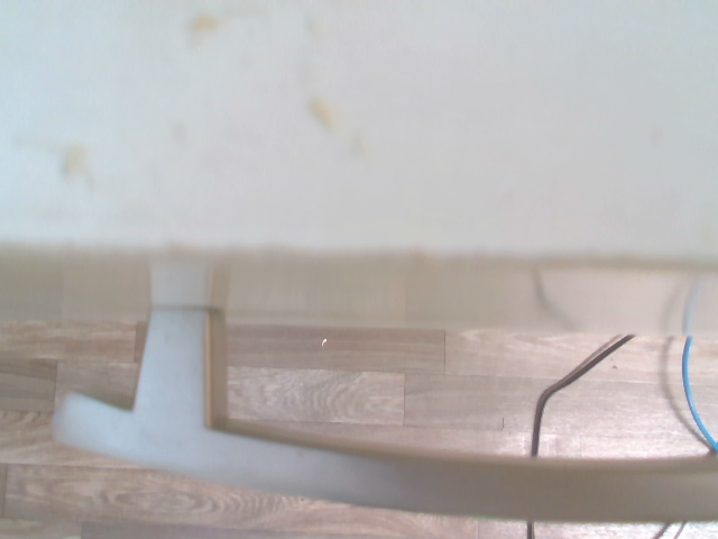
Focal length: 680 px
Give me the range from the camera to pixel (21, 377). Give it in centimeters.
Somewhere near 88.2 centimeters.

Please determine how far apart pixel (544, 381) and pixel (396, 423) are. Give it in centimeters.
19.5 centimeters

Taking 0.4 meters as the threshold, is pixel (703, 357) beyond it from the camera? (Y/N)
Y

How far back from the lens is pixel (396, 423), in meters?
0.862 meters or so.

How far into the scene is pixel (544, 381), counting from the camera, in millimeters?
I'd say 862 millimeters.

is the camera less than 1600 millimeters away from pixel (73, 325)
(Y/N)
Y

